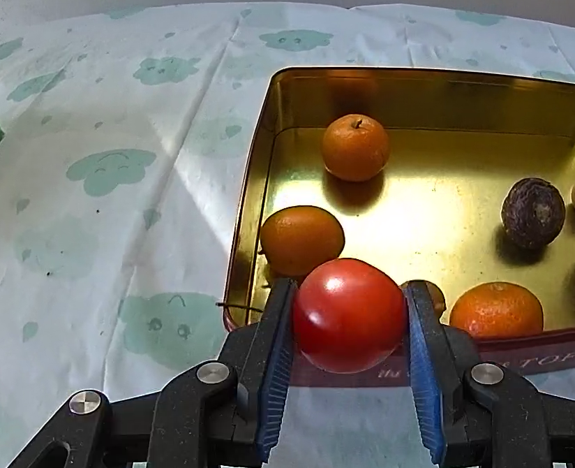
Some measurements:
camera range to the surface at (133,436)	7 cm.
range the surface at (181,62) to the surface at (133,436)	35 cm.
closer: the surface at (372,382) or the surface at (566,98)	The surface at (372,382).
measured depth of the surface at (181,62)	36 cm.
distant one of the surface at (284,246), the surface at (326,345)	The surface at (284,246).
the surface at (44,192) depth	27 cm.
